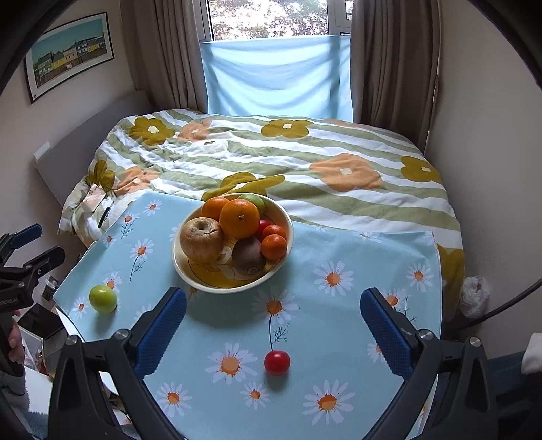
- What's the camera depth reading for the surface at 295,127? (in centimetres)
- Around 100.3cm
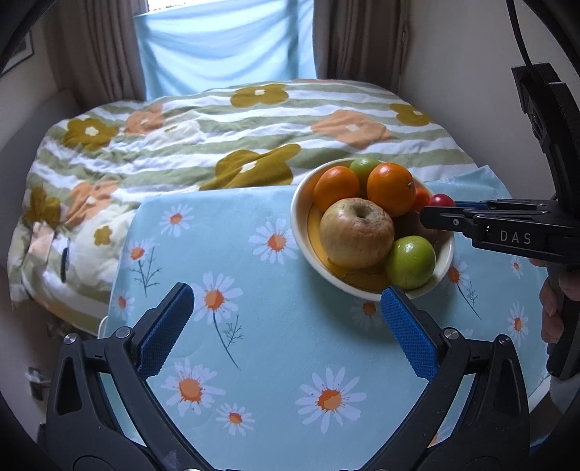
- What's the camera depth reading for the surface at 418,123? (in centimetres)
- Around 76.7cm
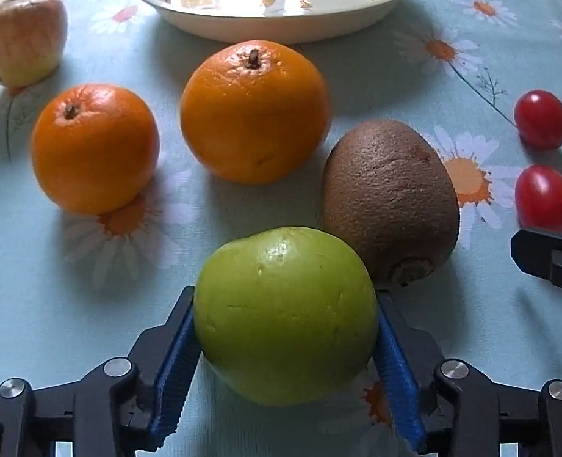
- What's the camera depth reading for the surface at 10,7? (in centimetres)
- Around 15.2cm
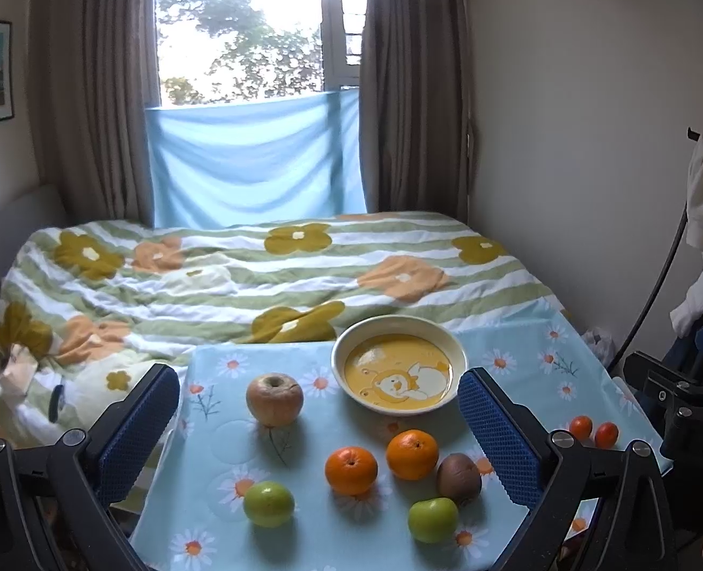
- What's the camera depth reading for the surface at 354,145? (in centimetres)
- Around 157.3cm
